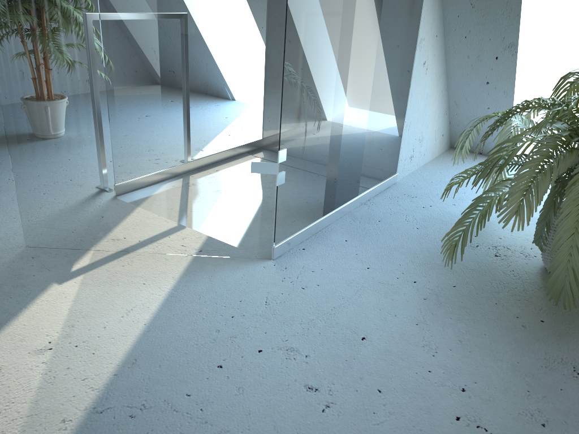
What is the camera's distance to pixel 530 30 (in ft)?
9.54

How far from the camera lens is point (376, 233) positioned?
2353 mm

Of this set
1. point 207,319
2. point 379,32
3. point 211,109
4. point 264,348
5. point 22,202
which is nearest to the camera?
point 264,348

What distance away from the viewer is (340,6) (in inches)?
76.2

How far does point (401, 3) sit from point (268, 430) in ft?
6.54

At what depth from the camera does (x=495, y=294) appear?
193 cm

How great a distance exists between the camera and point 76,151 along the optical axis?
1870mm

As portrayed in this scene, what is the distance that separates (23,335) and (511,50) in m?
2.75

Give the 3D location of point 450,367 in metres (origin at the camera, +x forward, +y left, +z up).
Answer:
(1.53, -0.49, -0.46)

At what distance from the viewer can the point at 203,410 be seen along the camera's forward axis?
4.33 feet

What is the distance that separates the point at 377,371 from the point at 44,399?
0.92m

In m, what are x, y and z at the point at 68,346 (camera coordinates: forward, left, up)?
(1.51, 0.67, -0.39)

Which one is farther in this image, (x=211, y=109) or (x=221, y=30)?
(x=211, y=109)

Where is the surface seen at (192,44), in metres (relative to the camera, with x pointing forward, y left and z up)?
(1.71, 0.33, 0.59)

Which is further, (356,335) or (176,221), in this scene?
(176,221)

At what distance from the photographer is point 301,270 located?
6.55 feet

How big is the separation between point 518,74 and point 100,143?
242 cm

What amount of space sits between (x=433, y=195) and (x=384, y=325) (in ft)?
4.40

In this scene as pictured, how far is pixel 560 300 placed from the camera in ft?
6.28

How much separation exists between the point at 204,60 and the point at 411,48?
1.34 meters

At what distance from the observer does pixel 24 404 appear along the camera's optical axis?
130 cm

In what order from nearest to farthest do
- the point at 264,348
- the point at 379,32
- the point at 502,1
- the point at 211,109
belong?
the point at 264,348, the point at 211,109, the point at 379,32, the point at 502,1

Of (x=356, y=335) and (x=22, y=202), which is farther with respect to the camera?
(x=22, y=202)
